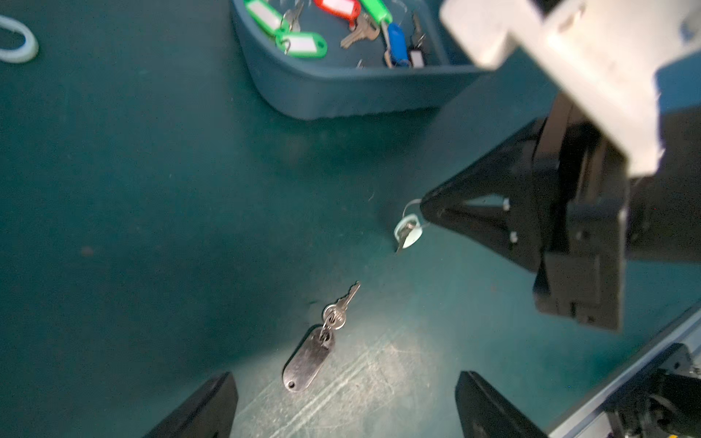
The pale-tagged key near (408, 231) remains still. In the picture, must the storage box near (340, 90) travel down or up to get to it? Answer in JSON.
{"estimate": "down"}
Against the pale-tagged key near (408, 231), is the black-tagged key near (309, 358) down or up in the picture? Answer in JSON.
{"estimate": "down"}
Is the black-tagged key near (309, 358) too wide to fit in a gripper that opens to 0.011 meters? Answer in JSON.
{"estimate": true}
